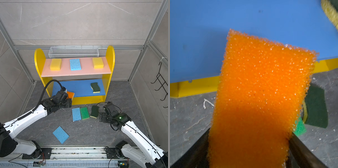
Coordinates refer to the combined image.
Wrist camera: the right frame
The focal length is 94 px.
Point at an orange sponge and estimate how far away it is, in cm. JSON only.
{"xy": [259, 94], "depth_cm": 7.3}
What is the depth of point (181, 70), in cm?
13.9
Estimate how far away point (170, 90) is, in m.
0.220
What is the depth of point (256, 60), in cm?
7.2
